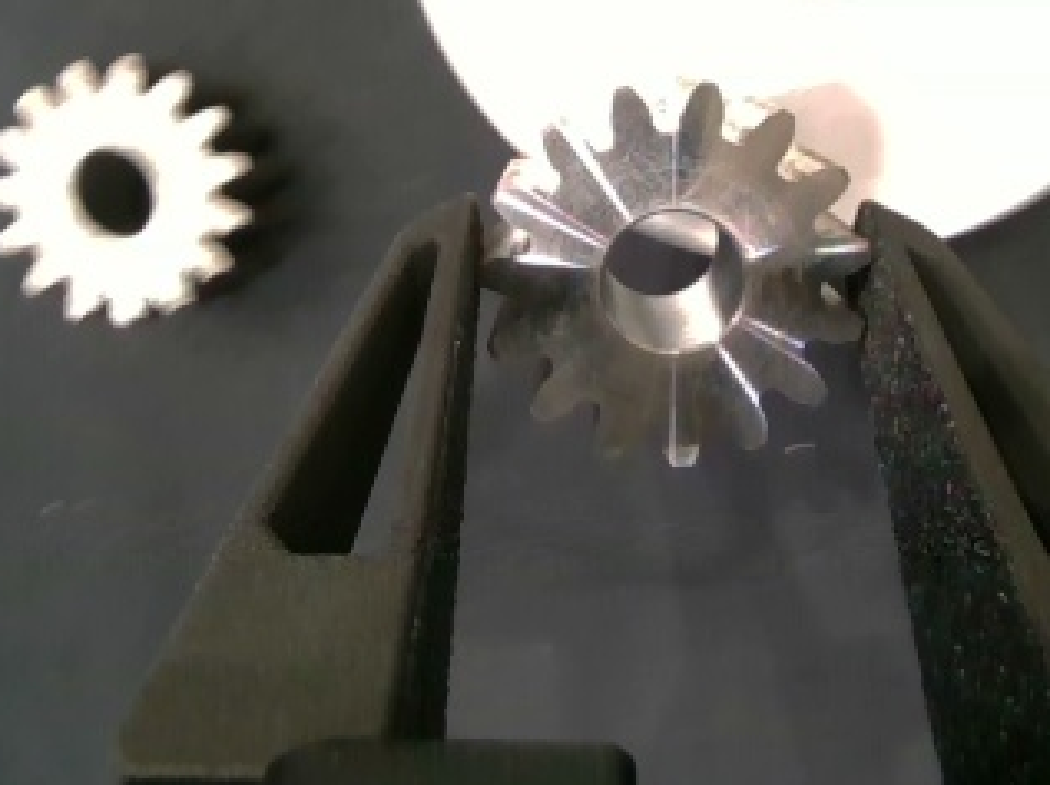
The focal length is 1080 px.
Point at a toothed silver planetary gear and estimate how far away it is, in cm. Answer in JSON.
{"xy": [104, 120], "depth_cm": 17.0}
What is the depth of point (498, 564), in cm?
20.0
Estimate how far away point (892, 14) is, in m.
0.18
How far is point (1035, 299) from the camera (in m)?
0.19
